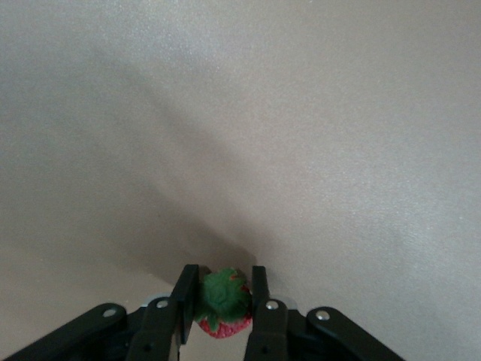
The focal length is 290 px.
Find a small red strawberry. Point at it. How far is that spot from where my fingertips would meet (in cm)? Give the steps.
Where the fingertips would meet: pixel (224, 293), depth ≈ 16.4 cm
Small red strawberry: pixel (224, 300), depth ≈ 14.3 cm
Forward = object depth - fingertip depth = 14.3 - 16.4 = -2.1 cm
Right of the fingertips ≈ 0.1 cm
Down from the fingertips ≈ -0.5 cm
Straight-line distance = sqrt(forward^2 + right^2 + down^2) = sqrt((-2.1)^2 + 0.1^2 + (-0.5)^2) = 2.2 cm
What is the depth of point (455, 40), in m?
0.141
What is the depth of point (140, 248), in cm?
16.0
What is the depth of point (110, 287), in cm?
16.4
